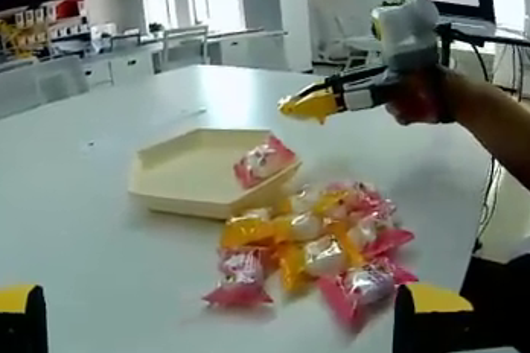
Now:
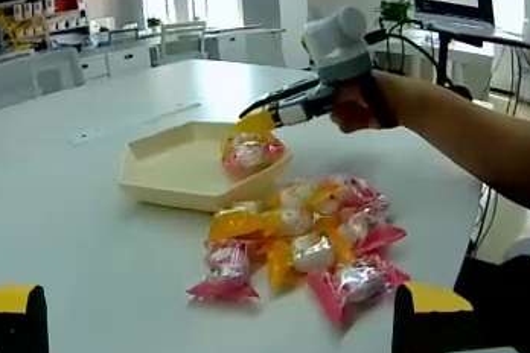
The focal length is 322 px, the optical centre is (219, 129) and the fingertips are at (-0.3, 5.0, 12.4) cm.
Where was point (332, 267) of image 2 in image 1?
[344, 270]
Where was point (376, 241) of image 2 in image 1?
[385, 244]
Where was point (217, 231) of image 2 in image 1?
[229, 238]
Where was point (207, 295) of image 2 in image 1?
[222, 302]
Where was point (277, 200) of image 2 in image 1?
[288, 206]
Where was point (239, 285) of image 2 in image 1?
[254, 291]
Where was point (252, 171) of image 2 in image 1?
[262, 177]
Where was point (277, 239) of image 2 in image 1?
[289, 245]
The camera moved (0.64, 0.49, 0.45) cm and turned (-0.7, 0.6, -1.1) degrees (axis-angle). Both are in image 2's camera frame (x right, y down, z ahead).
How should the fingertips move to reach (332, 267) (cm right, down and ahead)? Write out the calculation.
Same point in image 1: (344, 270)
Lens distortion: too large to triangulate
Depth: about 21.1 cm
Right of the camera: about 8.3 cm
Down from the camera: about 10.1 cm
Offset = (right, down, depth) - fingertips = (8.3, 10.1, 21.1) - (-0.3, 5.0, 12.4) = (8.6, 5.1, 8.7) cm
Between the fingers? no
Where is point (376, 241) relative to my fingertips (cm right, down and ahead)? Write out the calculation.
Same point in image 1: (385, 244)
Lens distortion: too large to triangulate
Depth: about 22.8 cm
Right of the camera: about 12.8 cm
Down from the camera: about 9.1 cm
Offset = (right, down, depth) - fingertips = (12.8, 9.1, 22.8) - (-0.3, 5.0, 12.4) = (13.1, 4.1, 10.4) cm
Between the fingers? no
